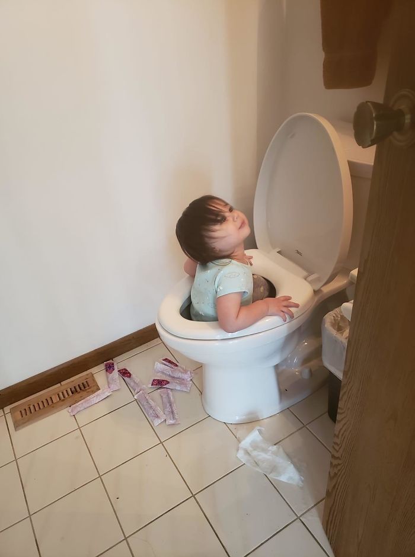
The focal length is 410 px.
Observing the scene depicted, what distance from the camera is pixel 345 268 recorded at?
1.19 meters

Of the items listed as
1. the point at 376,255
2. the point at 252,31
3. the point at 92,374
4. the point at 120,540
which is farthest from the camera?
the point at 92,374

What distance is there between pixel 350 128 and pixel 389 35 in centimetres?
22

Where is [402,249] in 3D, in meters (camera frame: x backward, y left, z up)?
(-0.54, -0.25, 0.04)

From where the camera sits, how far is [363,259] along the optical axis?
62 centimetres

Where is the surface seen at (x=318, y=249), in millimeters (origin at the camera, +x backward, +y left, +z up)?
(-1124, -302, 80)

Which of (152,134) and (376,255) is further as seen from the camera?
(152,134)

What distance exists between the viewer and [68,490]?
3.90 ft

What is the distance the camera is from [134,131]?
125cm

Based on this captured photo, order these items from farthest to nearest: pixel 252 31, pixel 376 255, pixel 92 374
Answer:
pixel 92 374
pixel 252 31
pixel 376 255

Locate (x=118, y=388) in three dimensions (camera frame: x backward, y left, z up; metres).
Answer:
(-1.48, 0.32, -0.39)

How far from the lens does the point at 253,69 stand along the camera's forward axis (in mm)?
1338

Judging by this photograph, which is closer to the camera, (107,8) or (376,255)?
(376,255)

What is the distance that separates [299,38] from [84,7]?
629 mm

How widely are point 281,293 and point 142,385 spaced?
65 centimetres

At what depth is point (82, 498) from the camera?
45.8 inches

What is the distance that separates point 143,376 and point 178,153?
0.80 metres

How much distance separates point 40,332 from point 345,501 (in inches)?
41.5

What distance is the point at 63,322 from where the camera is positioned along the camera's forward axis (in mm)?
1438

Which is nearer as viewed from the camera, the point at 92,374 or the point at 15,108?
the point at 15,108

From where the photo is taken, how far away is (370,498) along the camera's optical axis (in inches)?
30.4

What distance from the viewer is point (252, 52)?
51.5 inches

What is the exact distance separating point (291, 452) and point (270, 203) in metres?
0.74
